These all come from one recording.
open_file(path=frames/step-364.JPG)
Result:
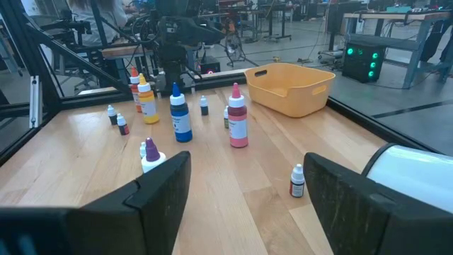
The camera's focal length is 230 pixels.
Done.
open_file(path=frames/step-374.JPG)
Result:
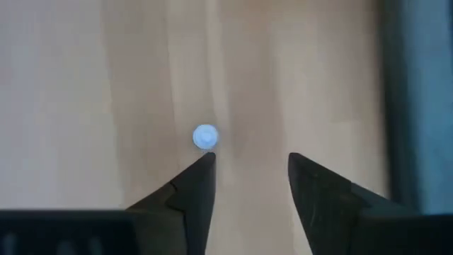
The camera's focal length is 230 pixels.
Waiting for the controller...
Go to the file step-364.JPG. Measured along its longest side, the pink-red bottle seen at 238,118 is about 11.5 cm.
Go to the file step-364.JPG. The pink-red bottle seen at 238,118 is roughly 3.2 cm across.
